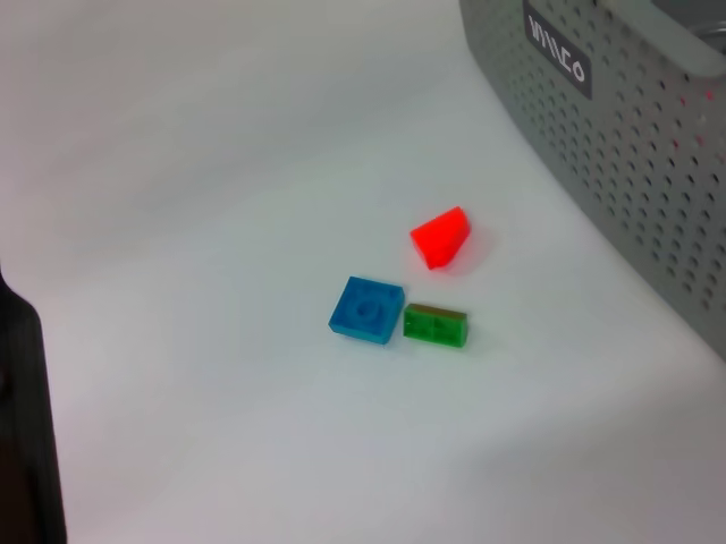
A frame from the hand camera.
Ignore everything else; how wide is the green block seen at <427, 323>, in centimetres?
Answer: Around 1.7 cm, I'd say.
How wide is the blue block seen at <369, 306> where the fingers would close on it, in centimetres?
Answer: My estimate is 3.4 cm.
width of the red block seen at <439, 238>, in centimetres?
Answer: My estimate is 3.2 cm.
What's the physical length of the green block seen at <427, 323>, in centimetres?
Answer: Around 3.3 cm long.
